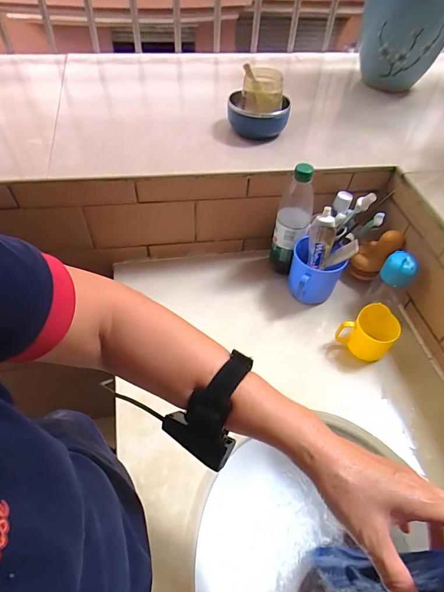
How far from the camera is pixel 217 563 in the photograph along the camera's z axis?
47.6 centimetres

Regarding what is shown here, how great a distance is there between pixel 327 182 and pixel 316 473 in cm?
53.5

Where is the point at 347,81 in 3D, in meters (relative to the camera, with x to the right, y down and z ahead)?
(0.302, -0.511, 0.892)

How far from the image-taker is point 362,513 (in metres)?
0.259

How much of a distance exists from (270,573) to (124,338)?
477 millimetres

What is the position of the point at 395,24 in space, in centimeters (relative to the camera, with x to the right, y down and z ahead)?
(33.8, -52.4, 72.6)

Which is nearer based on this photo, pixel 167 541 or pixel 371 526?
pixel 371 526

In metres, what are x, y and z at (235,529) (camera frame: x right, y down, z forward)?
(0.021, 0.356, 0.515)

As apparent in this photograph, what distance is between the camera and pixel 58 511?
22.7 centimetres

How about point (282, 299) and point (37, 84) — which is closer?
point (282, 299)

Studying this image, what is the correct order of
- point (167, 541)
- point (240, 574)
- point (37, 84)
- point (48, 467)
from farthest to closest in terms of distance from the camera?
point (37, 84), point (240, 574), point (167, 541), point (48, 467)

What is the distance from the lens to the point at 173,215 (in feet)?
2.248

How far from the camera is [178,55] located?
924mm

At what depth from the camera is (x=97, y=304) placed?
0.302m

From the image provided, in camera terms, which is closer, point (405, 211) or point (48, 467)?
point (48, 467)

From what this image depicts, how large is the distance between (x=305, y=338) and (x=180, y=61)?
2.456 feet

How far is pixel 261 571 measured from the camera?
20.29 inches

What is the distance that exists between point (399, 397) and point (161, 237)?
0.520 m

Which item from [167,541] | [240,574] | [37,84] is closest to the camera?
[167,541]

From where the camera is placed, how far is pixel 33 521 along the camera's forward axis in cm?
20.7

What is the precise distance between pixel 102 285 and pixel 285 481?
1.613 feet

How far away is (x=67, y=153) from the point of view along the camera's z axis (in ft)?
3.156

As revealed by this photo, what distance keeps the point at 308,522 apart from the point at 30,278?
58.2 cm
